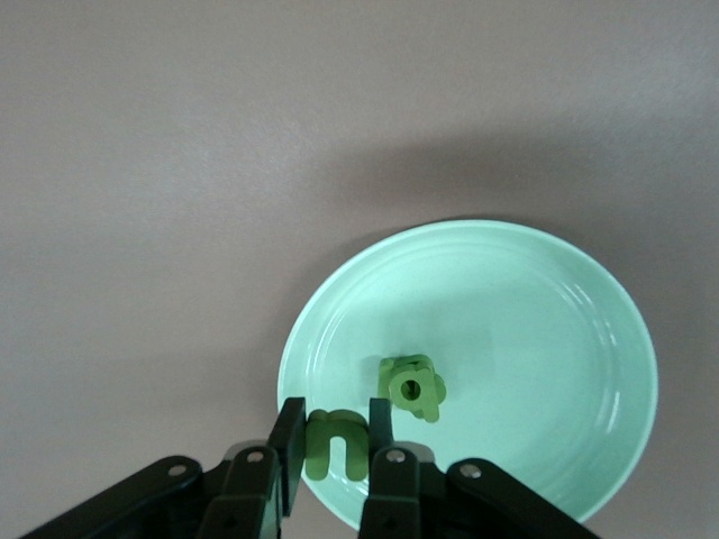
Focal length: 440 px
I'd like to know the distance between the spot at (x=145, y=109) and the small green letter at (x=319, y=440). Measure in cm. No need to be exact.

The segment joining the spot at (x=145, y=109) and the small green letter at (x=319, y=440) has a length of 19 centimeters.

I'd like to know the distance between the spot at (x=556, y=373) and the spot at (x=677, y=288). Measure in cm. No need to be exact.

The segment joining the spot at (x=556, y=373) and the spot at (x=677, y=288) has a length of 8 centimeters.

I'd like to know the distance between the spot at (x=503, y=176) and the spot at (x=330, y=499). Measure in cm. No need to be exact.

The segment joining the spot at (x=503, y=176) and the spot at (x=330, y=499) has a length of 21 centimeters.

